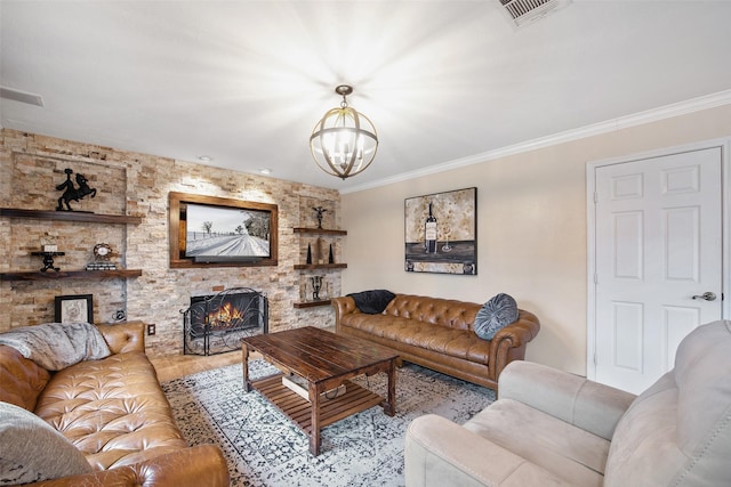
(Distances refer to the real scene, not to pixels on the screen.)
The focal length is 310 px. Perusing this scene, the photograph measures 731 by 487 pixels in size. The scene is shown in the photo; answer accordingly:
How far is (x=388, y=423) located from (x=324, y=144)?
2.18m

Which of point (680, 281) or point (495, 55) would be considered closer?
point (495, 55)

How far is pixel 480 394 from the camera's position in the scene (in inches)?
116

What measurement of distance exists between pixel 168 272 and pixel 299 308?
6.72 feet

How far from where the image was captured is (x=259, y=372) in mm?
3430

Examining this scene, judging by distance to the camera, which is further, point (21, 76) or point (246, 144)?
point (246, 144)

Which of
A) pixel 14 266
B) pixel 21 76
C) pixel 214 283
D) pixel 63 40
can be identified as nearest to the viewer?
pixel 63 40

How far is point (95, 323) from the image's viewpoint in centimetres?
356

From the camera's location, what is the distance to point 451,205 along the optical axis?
13.8 ft

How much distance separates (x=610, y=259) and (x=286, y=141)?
11.5 feet

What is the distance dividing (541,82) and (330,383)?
2651mm

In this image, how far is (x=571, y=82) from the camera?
226cm

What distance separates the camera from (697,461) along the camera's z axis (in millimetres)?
750

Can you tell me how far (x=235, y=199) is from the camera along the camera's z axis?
4.63 meters

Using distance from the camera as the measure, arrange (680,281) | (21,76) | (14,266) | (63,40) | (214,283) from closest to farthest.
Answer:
(63,40), (21,76), (680,281), (14,266), (214,283)

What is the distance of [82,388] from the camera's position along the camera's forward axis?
2.06 m

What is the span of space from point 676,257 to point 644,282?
1.02 ft

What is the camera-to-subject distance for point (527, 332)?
110 inches

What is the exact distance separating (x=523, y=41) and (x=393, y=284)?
3714 mm

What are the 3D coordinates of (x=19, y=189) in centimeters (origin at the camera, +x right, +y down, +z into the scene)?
(-359, -56, 321)

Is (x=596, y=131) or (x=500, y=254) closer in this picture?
(x=596, y=131)

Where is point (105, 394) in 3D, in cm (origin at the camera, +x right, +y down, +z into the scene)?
(-169, 98, 200)

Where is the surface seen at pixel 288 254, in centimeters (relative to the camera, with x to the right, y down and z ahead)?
(-130, 19, 522)
